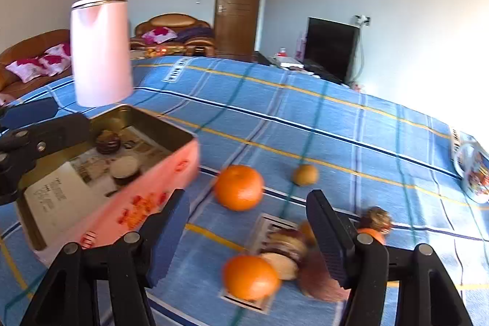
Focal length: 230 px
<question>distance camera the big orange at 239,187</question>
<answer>19.8 cm.</answer>
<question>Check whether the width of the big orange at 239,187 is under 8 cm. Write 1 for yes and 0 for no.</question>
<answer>1</answer>
